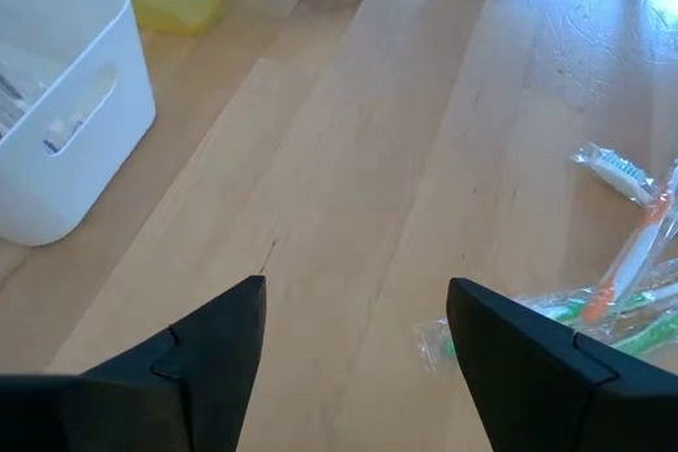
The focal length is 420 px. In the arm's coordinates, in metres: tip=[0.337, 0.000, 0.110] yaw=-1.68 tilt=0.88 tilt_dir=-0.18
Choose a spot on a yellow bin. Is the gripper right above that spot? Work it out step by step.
Yellow bin: at (175, 7)
Spot straight below the gripper: (317, 377)
Offset right in the image ≈ -0.106 m
Offset up in the image ≈ 0.247 m
Image right, in the arm's axes = (cos(yaw), sin(yaw)) = (cos(-1.68), sin(-1.68)) = (-0.109, -0.994)
Image up, in the arm's axes = (-sin(yaw), cos(yaw)) = (0.994, -0.109)
Move = offset right × image right + offset up × image up = -0.106 × (-0.109, -0.994) + 0.247 × (0.994, -0.109) = (0.257, 0.078) m
Target = tip + move = (0.337, 0.000) + (0.257, 0.078) = (0.594, 0.078) m
Distance to move = √(0.257² + 0.078²) = 0.269 m
Lined up (within 0.02 m)? 0.269 ≥ 0.02, so no
